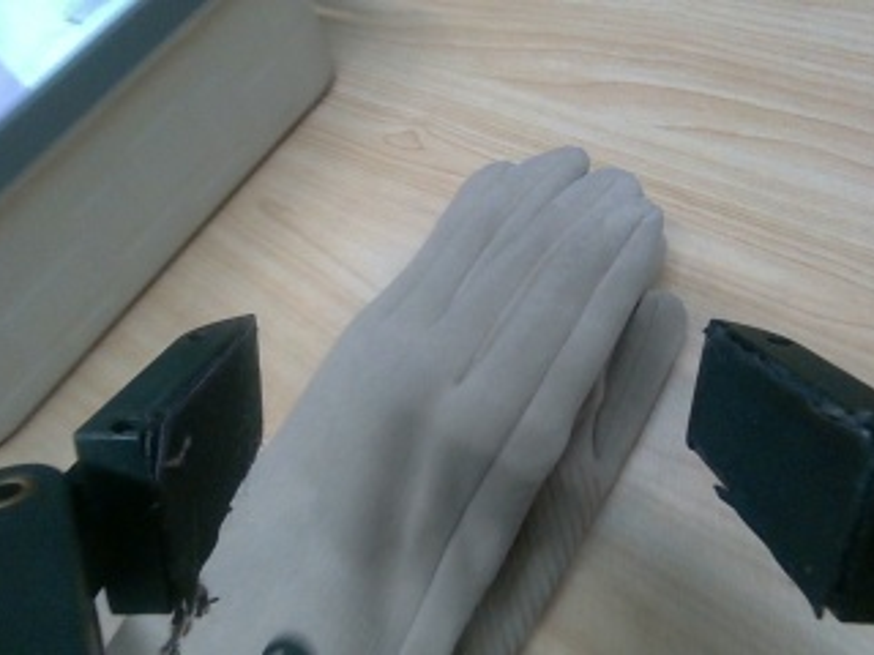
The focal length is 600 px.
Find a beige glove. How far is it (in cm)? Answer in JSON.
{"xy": [402, 468], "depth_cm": 15.3}
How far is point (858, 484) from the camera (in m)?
0.066
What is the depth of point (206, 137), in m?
0.240
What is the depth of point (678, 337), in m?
0.178
